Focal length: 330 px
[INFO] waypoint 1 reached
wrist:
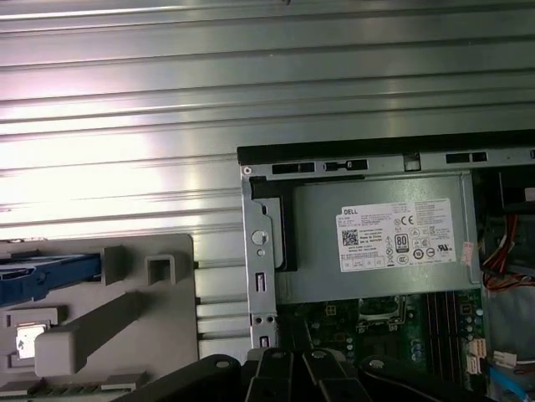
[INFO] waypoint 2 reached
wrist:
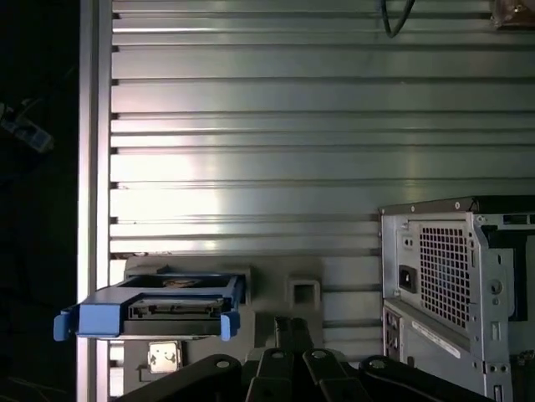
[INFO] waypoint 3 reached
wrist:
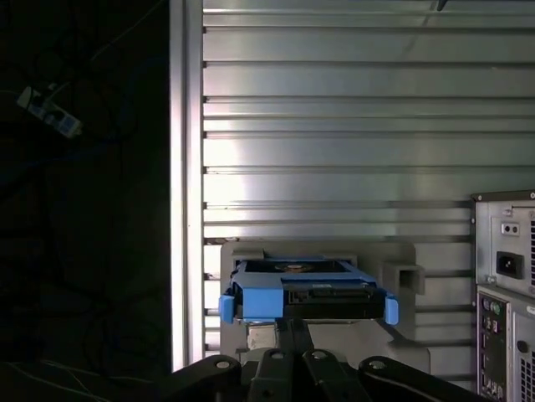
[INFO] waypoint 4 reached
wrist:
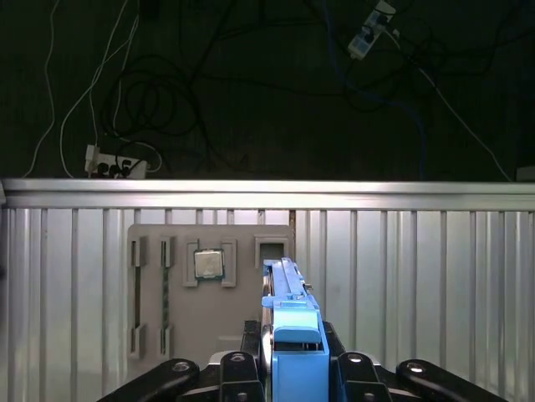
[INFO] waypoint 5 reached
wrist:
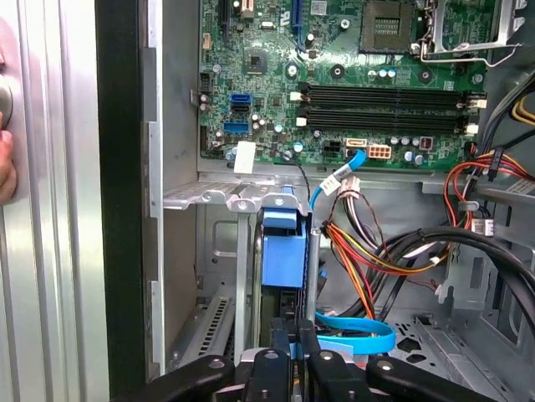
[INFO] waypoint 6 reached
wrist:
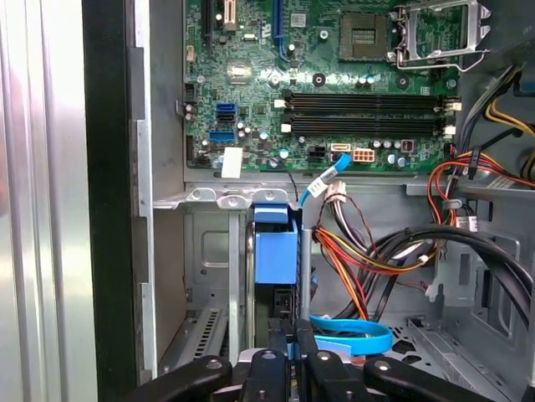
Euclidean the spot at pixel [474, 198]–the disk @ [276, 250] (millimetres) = 197
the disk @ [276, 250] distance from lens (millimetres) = 166
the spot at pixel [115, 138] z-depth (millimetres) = 145
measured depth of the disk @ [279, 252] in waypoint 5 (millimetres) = 167
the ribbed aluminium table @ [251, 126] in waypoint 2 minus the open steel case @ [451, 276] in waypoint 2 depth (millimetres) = 130
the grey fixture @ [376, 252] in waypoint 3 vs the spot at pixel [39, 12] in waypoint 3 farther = spot at pixel [39, 12] in waypoint 3
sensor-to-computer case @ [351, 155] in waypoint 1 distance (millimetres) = 208
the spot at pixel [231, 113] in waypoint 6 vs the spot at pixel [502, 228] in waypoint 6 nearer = spot at pixel [502, 228] in waypoint 6
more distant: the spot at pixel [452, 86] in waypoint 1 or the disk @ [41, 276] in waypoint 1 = spot at pixel [452, 86] in waypoint 1
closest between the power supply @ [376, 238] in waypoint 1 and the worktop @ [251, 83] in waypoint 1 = power supply
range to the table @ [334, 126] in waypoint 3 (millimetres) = 375
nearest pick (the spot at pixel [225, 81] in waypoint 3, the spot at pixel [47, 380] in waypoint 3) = spot at pixel [225, 81] in waypoint 3
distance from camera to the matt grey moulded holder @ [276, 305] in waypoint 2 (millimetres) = 365
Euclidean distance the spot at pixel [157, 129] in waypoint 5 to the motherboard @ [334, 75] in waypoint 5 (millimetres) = 188
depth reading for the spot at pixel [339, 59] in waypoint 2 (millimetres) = 385
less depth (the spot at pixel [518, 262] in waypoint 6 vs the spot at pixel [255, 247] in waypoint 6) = spot at pixel [255, 247] in waypoint 6
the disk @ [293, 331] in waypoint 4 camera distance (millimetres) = 123
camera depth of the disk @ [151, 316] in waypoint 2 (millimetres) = 215
